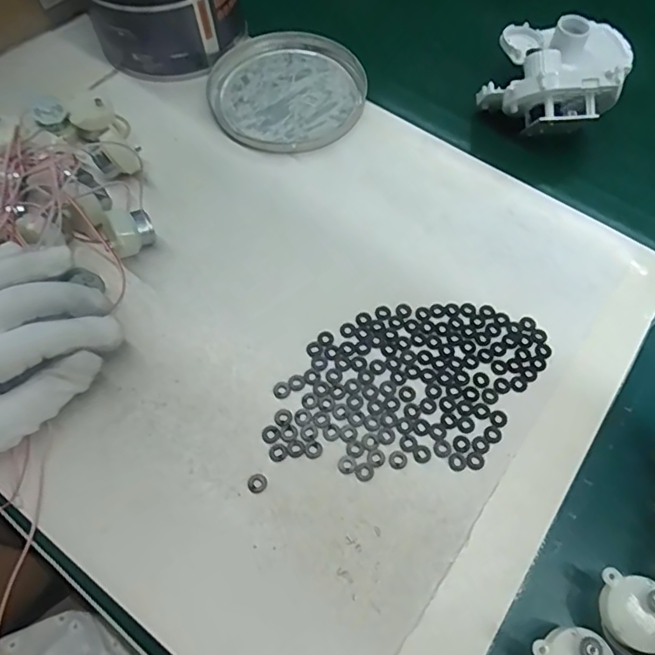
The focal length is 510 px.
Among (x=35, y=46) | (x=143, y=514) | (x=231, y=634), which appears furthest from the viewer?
(x=35, y=46)

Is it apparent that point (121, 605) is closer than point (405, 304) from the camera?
Yes

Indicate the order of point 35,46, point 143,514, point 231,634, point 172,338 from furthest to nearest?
point 35,46 > point 172,338 > point 143,514 > point 231,634

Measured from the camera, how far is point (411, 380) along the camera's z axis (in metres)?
0.319

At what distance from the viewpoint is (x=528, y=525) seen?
0.279 meters

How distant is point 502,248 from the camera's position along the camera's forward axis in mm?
360

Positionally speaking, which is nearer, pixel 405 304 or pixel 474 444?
pixel 474 444

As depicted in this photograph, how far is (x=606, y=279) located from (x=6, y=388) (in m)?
0.380

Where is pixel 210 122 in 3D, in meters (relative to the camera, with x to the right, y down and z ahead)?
(-0.092, -0.165, 0.414)

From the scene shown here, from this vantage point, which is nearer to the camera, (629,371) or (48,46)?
(629,371)

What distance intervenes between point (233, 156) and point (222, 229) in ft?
0.212

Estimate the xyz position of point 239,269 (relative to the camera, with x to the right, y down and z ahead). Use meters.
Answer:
(-0.059, -0.040, 0.353)

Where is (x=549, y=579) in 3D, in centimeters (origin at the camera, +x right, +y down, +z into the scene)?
(12.1, 13.6, 26.7)

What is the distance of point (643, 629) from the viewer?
0.233 meters

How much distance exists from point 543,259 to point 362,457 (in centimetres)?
19.1

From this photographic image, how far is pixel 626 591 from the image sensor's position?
240mm

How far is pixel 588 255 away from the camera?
1.145ft

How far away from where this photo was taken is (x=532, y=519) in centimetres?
28.0

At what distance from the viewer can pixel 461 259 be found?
356 millimetres

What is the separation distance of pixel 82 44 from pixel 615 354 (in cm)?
53.6

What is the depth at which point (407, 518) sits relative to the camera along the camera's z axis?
11.13 inches

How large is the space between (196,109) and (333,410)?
0.278 meters

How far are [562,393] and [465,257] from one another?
113 millimetres
